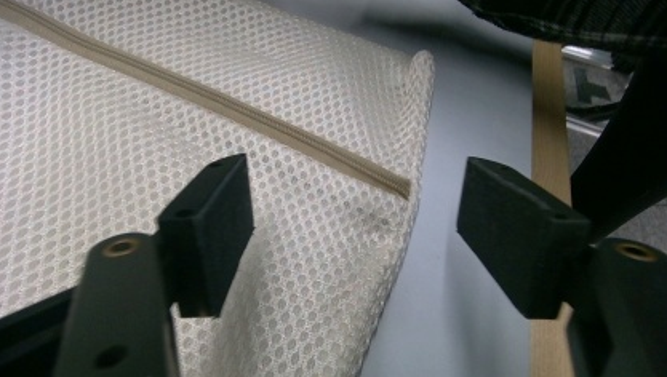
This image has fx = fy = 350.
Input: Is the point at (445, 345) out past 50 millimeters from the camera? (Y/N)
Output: Y
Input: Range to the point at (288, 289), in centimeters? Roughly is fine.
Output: About 11 centimeters
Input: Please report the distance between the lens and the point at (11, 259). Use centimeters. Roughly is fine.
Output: About 10 centimeters
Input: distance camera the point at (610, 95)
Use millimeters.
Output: About 1274 millimeters
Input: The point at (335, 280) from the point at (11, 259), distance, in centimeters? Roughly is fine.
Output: About 9 centimeters
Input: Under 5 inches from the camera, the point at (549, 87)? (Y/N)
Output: N
